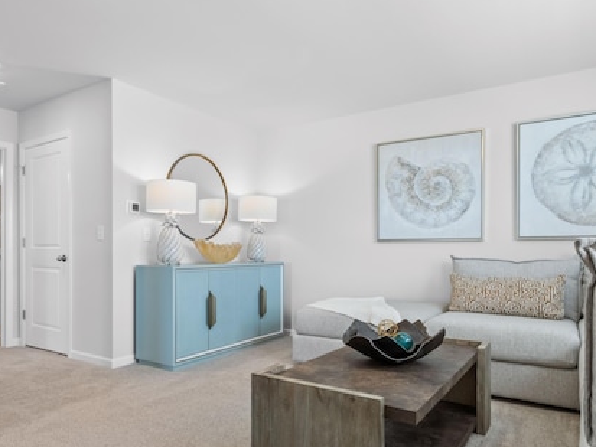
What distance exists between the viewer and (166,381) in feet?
9.43

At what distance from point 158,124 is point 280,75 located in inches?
46.7

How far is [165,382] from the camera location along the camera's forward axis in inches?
112

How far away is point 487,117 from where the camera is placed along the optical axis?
3.64 m

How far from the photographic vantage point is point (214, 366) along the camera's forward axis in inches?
128

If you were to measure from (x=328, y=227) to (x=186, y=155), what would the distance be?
1546mm

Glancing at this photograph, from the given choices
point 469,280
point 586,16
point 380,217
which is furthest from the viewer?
point 380,217

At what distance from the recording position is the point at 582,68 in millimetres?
3261

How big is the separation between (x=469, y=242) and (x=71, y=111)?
11.7 ft

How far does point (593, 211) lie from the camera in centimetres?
318

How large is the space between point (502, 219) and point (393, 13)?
1.91 m

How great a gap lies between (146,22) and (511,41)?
2.27 m

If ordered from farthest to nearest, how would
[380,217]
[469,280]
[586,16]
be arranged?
[380,217], [469,280], [586,16]

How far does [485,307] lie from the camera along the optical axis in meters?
2.99

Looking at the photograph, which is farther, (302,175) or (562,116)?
(302,175)

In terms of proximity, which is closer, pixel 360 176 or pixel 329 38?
pixel 329 38

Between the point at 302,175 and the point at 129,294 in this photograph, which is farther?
the point at 302,175

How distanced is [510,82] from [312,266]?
2.38 meters

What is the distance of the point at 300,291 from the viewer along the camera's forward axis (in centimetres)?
448

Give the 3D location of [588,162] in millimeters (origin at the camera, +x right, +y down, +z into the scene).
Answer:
(2138, -444, 3220)

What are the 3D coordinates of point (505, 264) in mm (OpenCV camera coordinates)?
(1561, 316, 3220)

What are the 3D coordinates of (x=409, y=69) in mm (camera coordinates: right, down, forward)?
(823, -1132, 3268)

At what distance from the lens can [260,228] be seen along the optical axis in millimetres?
4496
